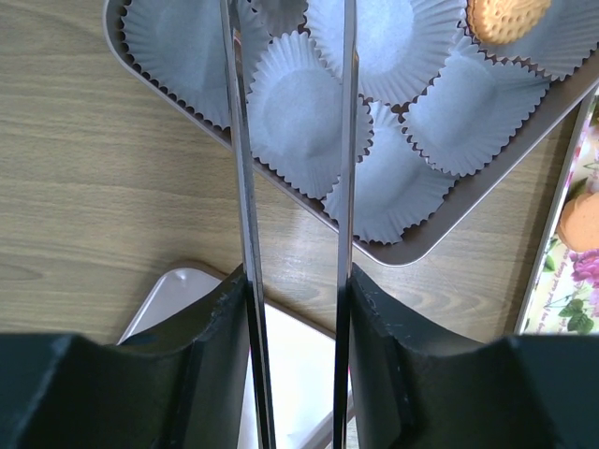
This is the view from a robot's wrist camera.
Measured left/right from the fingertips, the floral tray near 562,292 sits 19.5 cm right.
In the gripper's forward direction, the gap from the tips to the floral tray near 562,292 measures 5.1 cm.
